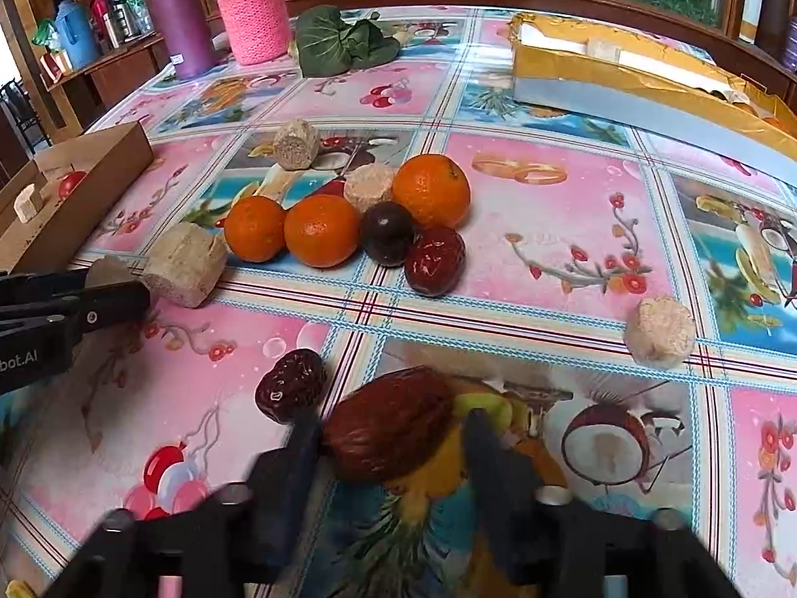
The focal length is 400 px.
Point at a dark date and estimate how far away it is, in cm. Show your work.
Position in the image: (295, 382)
Edges: (266, 415), (319, 356)
Span in pixels = √((319 - 266)² + (415 - 356)²) = 79 px
Physical span ≈ 2.7 cm
Depth = focal length · physical span / span in pixels = 400 · 2.7 / 79 = 13.7 cm
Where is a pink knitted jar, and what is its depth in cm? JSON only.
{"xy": [255, 16], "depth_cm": 34.7}
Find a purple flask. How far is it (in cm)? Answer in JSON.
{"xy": [178, 16], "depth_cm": 35.6}
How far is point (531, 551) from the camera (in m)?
0.061
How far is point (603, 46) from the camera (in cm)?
29.1
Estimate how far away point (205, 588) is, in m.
0.047
